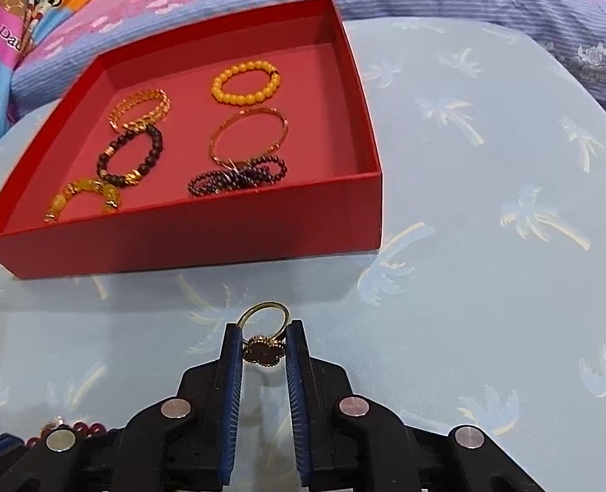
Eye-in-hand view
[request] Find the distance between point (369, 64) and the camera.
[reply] ~28.3 cm
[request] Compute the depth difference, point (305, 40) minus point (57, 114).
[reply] ~6.0 cm
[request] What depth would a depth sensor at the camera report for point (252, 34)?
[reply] ~30.7 cm
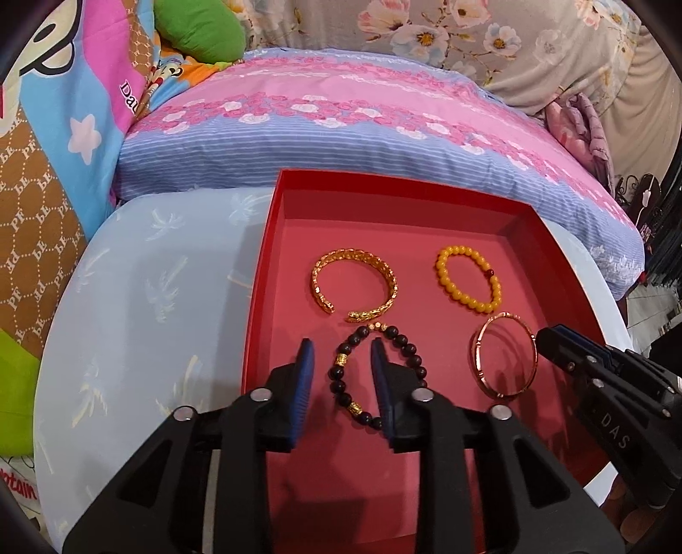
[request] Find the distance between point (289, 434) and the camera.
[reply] ~6.2 cm
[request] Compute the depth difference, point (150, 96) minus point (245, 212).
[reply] ~4.9 cm
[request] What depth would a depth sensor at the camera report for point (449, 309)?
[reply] ~18.0 cm
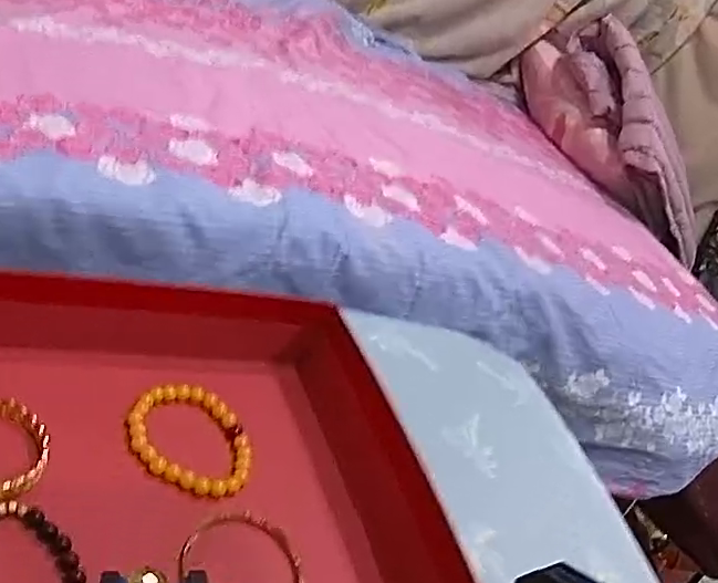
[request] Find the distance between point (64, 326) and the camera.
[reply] ~31.0 cm
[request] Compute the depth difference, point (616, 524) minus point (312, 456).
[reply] ~8.5 cm
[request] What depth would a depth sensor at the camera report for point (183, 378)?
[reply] ~34.2 cm
